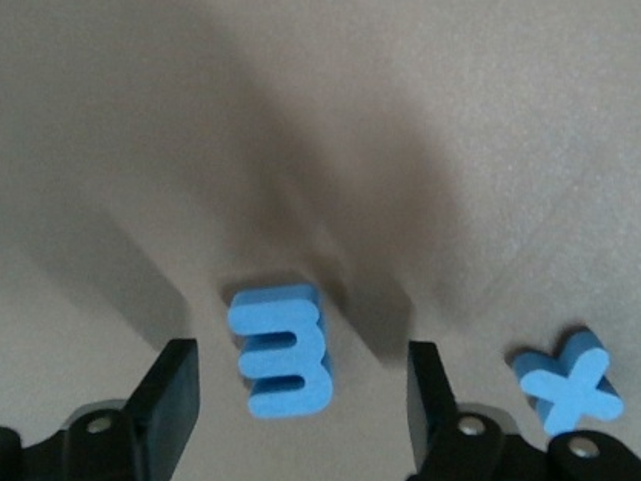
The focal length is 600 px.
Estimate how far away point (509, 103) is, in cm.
14.0
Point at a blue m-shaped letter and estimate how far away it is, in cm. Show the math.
Pixel: (280, 352)
Opposite edges: (239, 358), (326, 345)
Apparent size = √((326 - 239)² + (358 - 345)²) = 88 px
Real size ≈ 2.3 cm
Distance = focal length × real size / apparent size = 600 × 2.3 / 88 = 15.7 cm
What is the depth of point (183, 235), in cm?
15.4
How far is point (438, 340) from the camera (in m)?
0.162
